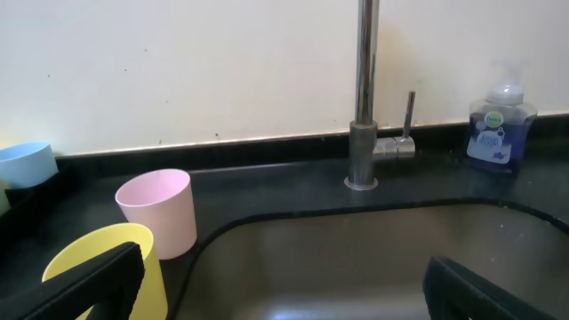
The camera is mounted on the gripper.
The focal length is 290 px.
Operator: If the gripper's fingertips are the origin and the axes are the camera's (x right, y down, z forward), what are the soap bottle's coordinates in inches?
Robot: (11.8, -3.9, 11.6)
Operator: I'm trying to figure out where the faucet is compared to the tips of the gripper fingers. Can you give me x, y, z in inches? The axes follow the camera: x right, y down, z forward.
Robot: (4.6, -2.0, 11.4)
